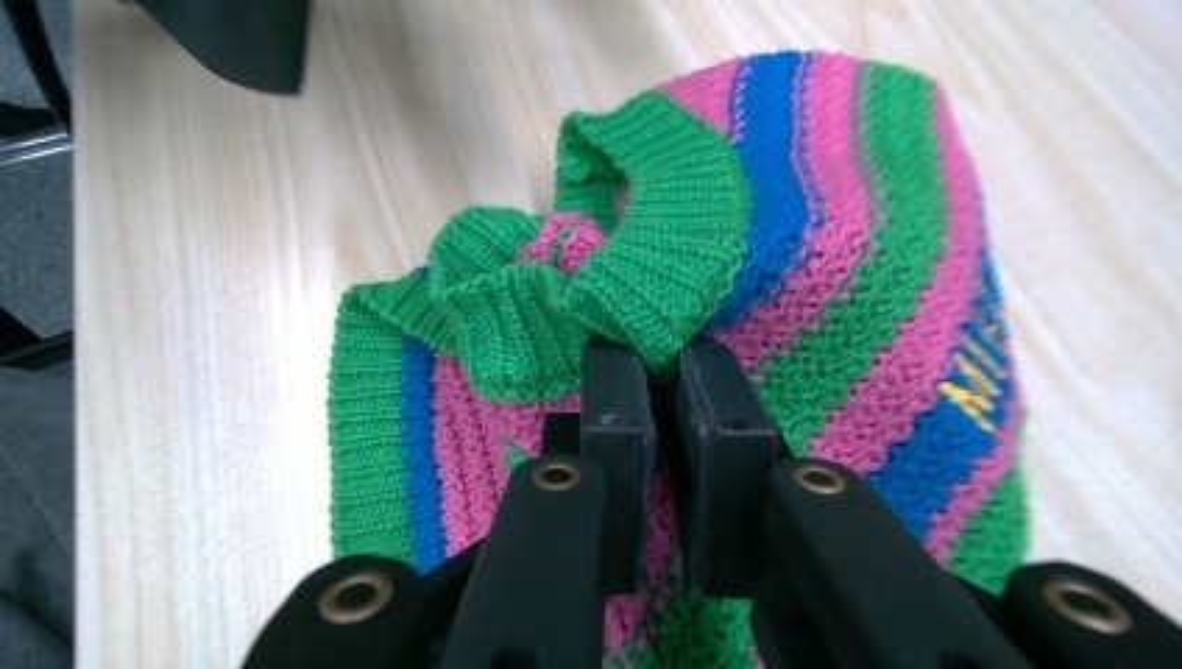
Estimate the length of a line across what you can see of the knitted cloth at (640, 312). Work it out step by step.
True size ≈ 14.2 cm
Edges: (340, 303), (1004, 323)
Size in pixels = √((1004 - 340)² + (323 - 303)²) = 664 px
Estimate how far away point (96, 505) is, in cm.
13.8
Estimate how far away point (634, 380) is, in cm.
8.8
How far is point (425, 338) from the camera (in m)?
0.135
